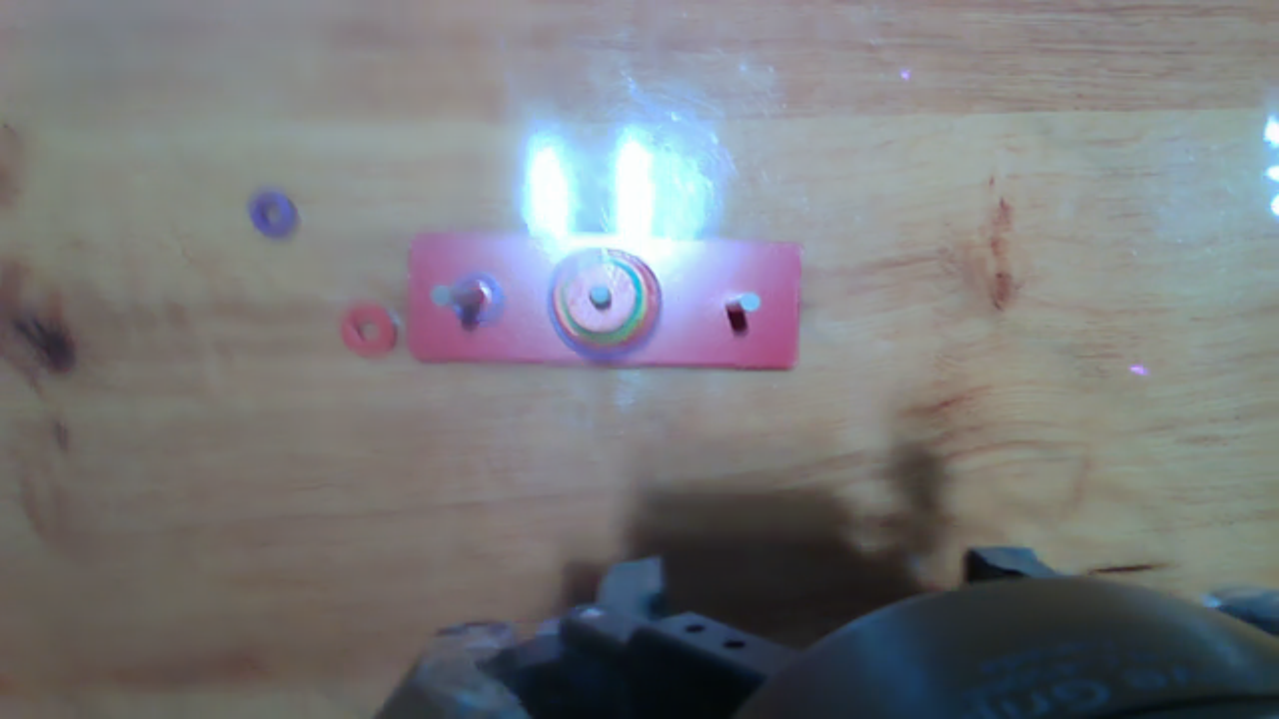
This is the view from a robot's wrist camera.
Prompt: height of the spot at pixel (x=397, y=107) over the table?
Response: ~0.0 centimeters

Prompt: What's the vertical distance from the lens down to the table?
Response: ~42.4 centimeters

